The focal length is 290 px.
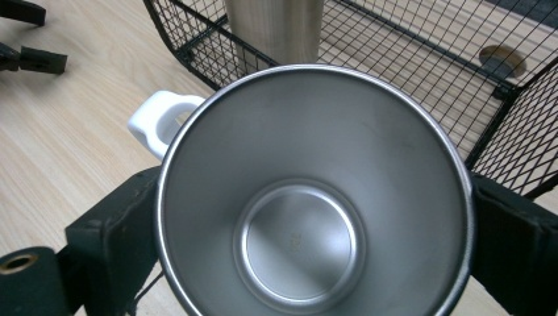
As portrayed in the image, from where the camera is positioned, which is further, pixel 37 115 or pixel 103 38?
pixel 103 38

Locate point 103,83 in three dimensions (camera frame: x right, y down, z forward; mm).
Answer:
(-197, -85, 320)

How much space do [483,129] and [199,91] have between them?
29.3 cm

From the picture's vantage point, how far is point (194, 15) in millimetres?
217

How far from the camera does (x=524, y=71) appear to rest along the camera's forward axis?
0.311 meters

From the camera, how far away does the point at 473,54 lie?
1.048 ft

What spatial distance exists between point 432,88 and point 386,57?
0.201 feet

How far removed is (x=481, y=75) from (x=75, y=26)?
19.19 inches

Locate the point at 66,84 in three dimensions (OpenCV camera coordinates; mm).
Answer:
(-239, -83, 320)

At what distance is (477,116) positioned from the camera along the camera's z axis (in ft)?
0.937

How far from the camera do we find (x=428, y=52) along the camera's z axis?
1.059ft

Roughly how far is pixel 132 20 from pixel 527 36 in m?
0.474

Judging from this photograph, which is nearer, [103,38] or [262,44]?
[262,44]

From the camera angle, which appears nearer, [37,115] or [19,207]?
[19,207]

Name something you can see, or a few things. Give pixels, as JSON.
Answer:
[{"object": "white handle", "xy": [161, 119]}]

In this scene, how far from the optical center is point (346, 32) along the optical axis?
1.110ft

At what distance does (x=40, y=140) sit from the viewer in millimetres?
289

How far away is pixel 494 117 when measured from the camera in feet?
0.928
